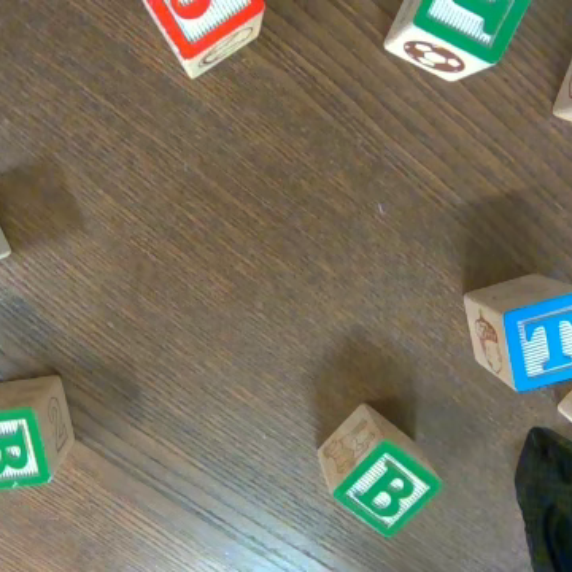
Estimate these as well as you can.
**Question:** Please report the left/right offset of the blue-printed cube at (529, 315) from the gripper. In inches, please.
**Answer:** 4.0 inches to the right

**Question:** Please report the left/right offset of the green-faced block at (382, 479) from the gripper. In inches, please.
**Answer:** 2.2 inches to the right

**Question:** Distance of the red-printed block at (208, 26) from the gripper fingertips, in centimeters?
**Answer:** 12.8 centimeters

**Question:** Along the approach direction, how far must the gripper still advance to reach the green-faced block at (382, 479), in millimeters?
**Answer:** 66 millimeters

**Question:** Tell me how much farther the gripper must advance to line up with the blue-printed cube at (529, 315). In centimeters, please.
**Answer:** 8.2 centimeters

